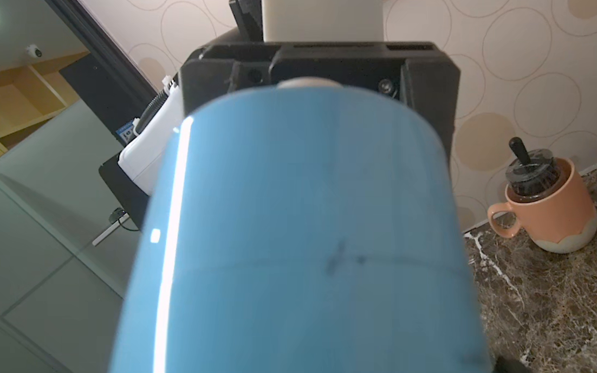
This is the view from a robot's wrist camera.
The camera's distance to point <178, 6> comes out to 65.8 cm.
Point <595, 190> sits 47.4 cm from the camera.
For point <550, 320> versus point <473, 44>, the deeper object is point <473, 44>.
